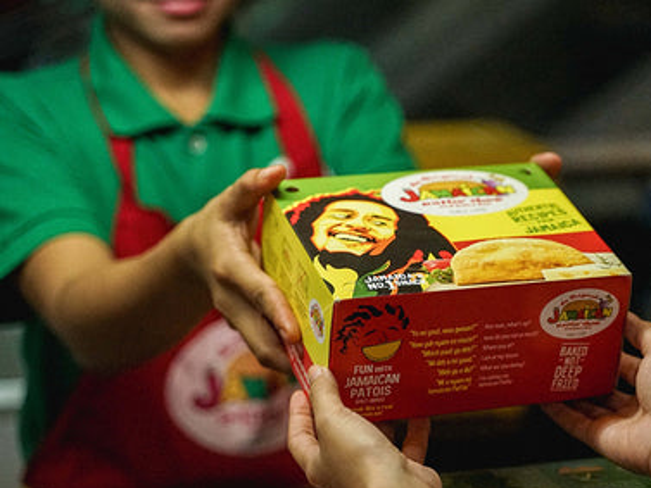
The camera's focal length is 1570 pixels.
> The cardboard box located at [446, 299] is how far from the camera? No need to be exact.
1.20 m
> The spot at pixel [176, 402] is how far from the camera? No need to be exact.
1.70 m
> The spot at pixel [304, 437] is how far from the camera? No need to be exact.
1.28 m
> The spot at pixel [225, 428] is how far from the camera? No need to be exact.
1.71 m
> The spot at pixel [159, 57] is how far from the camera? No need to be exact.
1.75 m
